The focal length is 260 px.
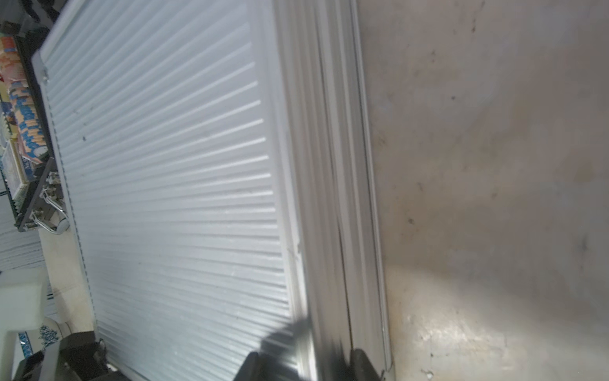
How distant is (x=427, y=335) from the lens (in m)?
0.114

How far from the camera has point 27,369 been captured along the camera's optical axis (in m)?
0.172

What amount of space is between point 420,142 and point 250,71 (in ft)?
0.234

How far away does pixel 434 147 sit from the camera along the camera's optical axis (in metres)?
0.104

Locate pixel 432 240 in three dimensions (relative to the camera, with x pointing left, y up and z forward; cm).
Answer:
(-5.4, -2.0, 10.8)

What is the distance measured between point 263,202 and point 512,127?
88 mm

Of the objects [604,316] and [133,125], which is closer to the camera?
[604,316]

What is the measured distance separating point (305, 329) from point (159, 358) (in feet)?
0.331

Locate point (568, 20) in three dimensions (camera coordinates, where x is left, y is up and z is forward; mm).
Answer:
(-80, 48, 79)

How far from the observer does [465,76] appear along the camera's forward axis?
9.6 cm

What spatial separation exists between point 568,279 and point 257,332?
0.106 m

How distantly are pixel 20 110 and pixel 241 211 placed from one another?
0.381 meters

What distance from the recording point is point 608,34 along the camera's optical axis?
0.247 ft

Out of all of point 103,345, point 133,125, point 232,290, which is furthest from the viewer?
point 103,345

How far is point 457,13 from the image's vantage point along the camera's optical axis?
95 mm

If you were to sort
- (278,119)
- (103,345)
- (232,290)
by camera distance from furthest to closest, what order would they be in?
1. (103,345)
2. (232,290)
3. (278,119)

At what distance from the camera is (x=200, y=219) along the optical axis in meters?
0.097

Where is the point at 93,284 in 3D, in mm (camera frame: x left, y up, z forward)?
(135, -56, 170)

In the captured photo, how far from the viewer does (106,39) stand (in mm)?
116

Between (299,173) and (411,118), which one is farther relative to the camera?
(411,118)

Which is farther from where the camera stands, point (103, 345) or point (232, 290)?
point (103, 345)

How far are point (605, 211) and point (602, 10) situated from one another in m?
0.055

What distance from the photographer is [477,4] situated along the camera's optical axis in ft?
0.300
